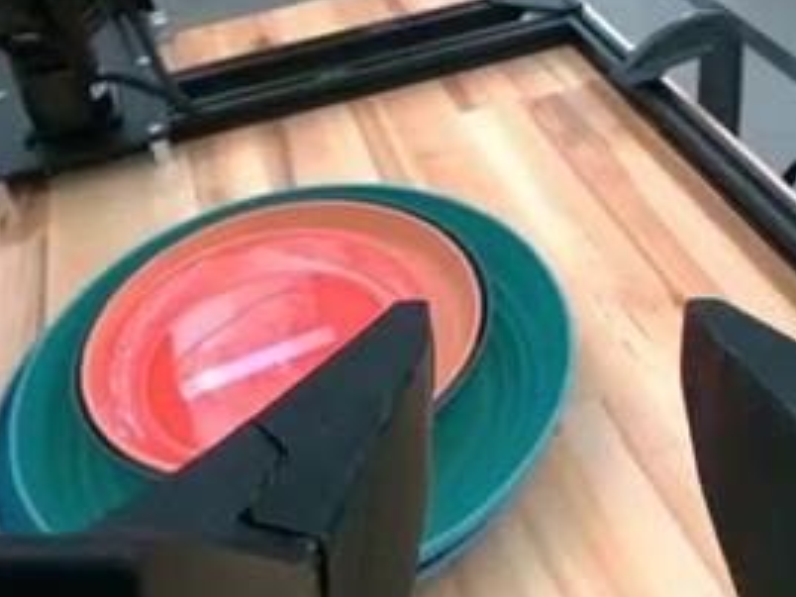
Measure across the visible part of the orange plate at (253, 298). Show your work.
Physical size ≈ 18.5 cm
Opposite edges: (82, 376), (472, 271)
Size in the image = √((472 − 82)² + (376 − 271)²) = 404 px
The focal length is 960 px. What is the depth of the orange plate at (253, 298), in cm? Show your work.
Distance from the camera = focal length × physical size / size in the image = 960 × 18.5 / 404 = 44.0 cm
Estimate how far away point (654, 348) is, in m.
0.470
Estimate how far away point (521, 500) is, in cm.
40.4
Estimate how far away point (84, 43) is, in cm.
61.6
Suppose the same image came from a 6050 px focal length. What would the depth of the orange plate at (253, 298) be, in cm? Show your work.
Distance from the camera = focal length × physical size / size in the image = 6050 × 18.5 / 404 = 277.0 cm
